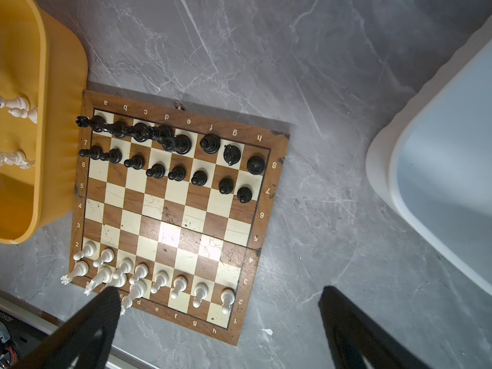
The straight-line distance between the gripper tips and the white tub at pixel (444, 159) is 24.3 centimetres.
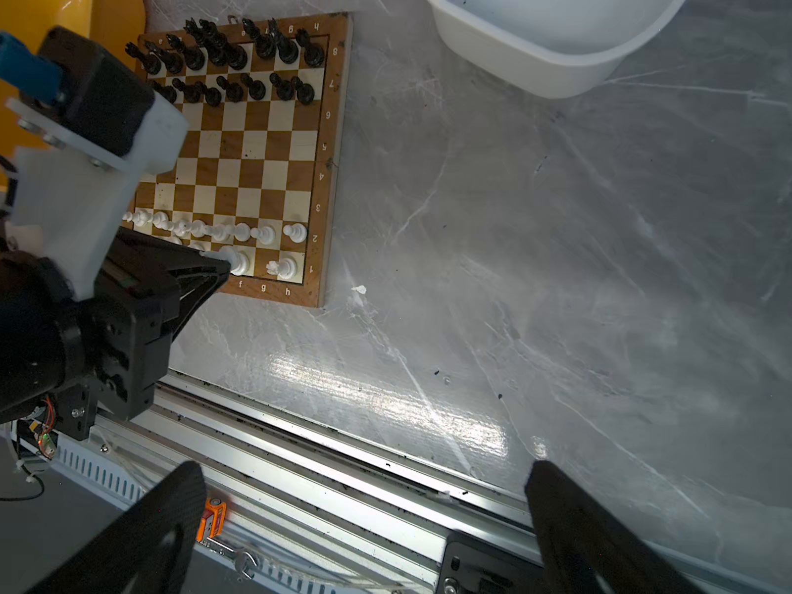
The straight-line distance between the gripper tips and the board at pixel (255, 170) is 28.5 centimetres.
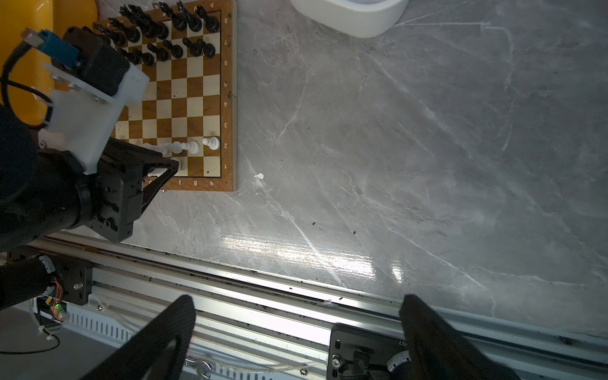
The straight-line distance between the gripper tips and the white tub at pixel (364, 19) is 23.7 centimetres.
